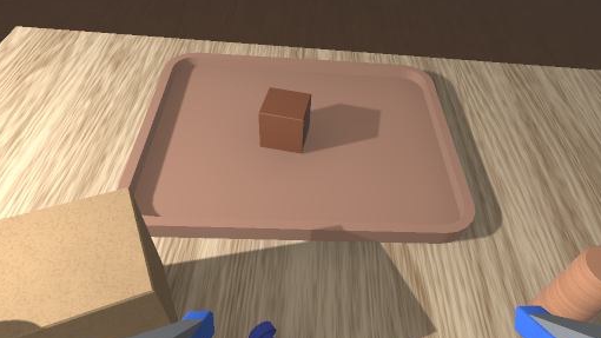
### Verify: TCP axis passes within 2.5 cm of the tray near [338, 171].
no

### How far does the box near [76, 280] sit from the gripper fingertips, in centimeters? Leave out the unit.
12.2

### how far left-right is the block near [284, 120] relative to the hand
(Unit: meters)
left: 0.046

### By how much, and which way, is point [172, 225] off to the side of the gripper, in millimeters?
left: 115

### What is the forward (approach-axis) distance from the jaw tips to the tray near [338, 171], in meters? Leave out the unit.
0.198

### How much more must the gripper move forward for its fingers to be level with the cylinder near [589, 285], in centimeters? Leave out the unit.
7.1

